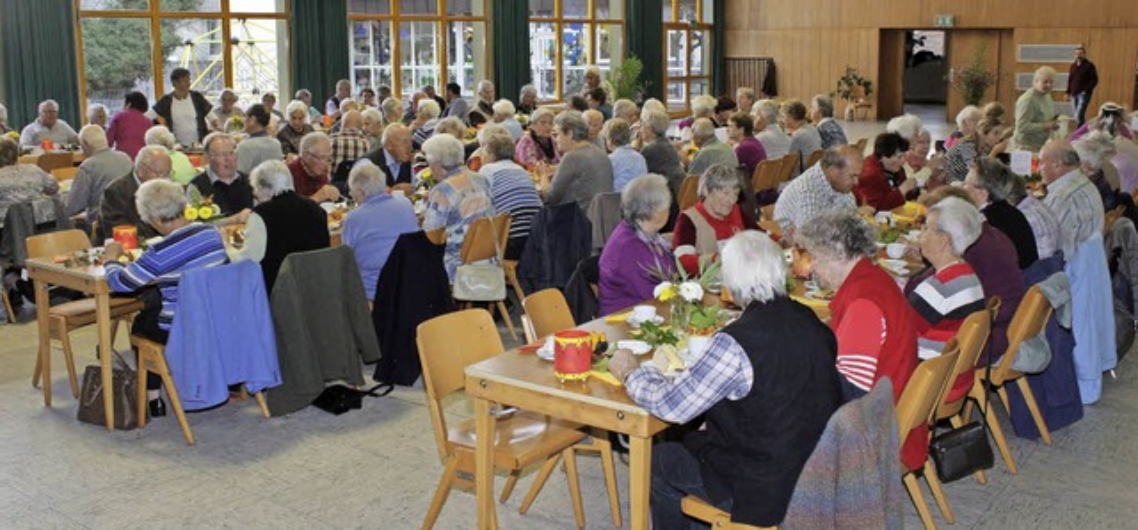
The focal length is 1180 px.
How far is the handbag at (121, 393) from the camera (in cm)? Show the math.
Edge pixels: (117, 351), (117, 429)
True span: about 35.9 cm
Span in the image = 429 - 351 = 78 px
Depth = focal length * true span / span in the image = 1180 * 35.9 / 78 = 543.1 cm
